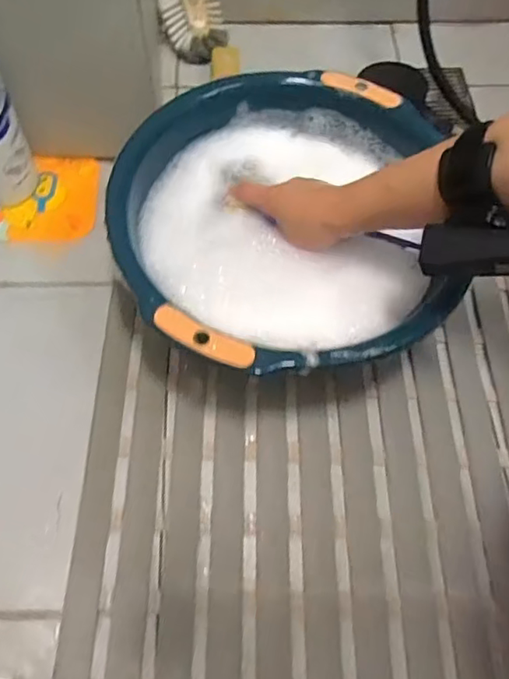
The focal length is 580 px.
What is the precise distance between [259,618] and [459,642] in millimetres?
155

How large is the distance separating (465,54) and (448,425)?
2.029ft

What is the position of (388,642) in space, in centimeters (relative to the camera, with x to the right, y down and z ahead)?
(10.1, 22.8, 47.0)

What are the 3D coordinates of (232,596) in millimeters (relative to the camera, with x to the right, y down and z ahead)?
(-20, 201, 479)

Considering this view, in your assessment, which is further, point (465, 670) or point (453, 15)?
point (453, 15)

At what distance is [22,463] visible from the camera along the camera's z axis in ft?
1.685

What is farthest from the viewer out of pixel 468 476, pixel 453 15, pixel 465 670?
pixel 453 15

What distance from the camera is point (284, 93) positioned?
1.940ft

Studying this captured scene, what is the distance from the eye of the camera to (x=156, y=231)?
53.3 cm

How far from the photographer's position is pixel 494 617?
1.583 feet

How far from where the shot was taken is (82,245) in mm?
619

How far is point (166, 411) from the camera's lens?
536 mm

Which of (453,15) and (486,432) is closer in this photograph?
(486,432)

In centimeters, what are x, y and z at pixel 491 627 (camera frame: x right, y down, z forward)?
(18.3, 22.1, 48.0)

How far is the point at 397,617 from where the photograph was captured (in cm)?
47.8

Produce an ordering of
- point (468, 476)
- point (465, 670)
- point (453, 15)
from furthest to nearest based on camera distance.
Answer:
point (453, 15), point (468, 476), point (465, 670)

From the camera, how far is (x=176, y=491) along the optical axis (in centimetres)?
50.7

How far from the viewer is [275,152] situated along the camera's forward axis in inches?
23.84

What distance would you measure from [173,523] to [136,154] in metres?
0.342

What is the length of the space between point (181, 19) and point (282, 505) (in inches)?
24.49

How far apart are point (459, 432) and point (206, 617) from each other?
27.1 centimetres

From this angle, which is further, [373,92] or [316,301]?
[373,92]

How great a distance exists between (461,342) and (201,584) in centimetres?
33.1
